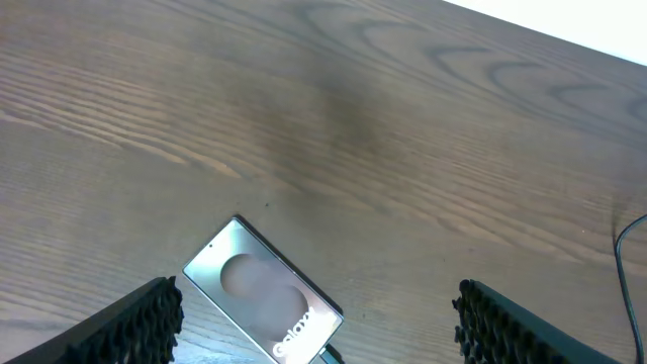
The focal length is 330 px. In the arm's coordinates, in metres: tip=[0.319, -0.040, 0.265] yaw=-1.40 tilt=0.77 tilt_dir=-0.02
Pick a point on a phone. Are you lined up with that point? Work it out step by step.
Phone: pixel (261, 292)
Spot straight below the gripper: (278, 286)
Gap right in the image ≈ -0.018 m
Gap up in the image ≈ -0.006 m
Image right, in the arm's axes = (cos(yaw), sin(yaw)) = (cos(-1.40), sin(-1.40)) = (0.170, -0.985)
Image up, in the arm's axes = (-sin(yaw), cos(yaw)) = (0.985, 0.170)
Move = gap right × image right + gap up × image up = -0.018 × (0.170, -0.985) + (-0.006) × (0.985, 0.170) = (-0.009, 0.017) m
Goal = tip + move = (0.319, -0.040) + (-0.009, 0.017) = (0.310, -0.023) m
Distance to move = √((-0.009)² + 0.017²) = 0.019 m
Lined up (within 0.02 m)? 0.019 < 0.02, so yes
